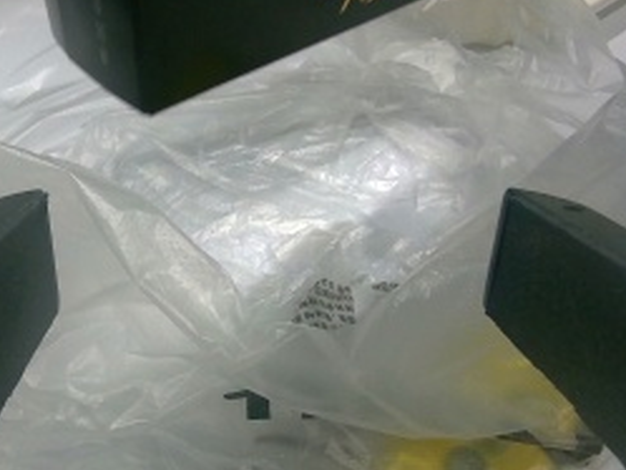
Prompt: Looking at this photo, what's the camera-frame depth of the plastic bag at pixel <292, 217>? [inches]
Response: 9.7

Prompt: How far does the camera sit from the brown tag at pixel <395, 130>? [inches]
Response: Not found.

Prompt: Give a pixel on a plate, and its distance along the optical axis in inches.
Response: Plate not visible.

